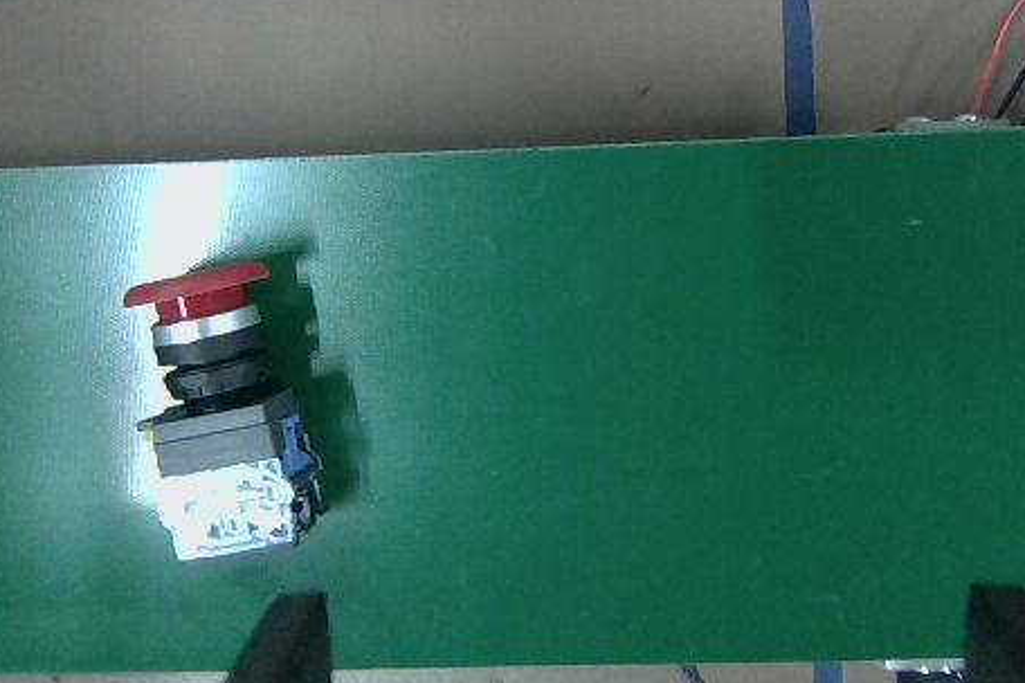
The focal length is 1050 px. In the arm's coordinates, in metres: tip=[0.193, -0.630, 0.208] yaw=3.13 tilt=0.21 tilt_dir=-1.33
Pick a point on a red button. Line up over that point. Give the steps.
Red button: at (216, 421)
Where the gripper would land: (634, 480)
Gap right in the image ≈ -0.113 m
Gap up in the image ≈ 0.021 m
Image right, in the arm's axes = (cos(yaw), sin(yaw)) = (cos(3.13), sin(3.13)) = (-1.000, 0.012)
Image up, in the arm's axes = (-sin(yaw), cos(yaw)) = (-0.012, -1.000)
Move = gap right × image right + gap up × image up = -0.113 × (-1.000, 0.012) + 0.021 × (-0.012, -1.000) = (0.113, -0.022) m
New position = tip + move = (0.193, -0.630) + (0.113, -0.022) = (0.306, -0.652) m
Length of the move = √(0.113² + (-0.022)²) = 0.115 m
Lined up already (within 0.02 m)? 0.115 ≥ 0.02, so no
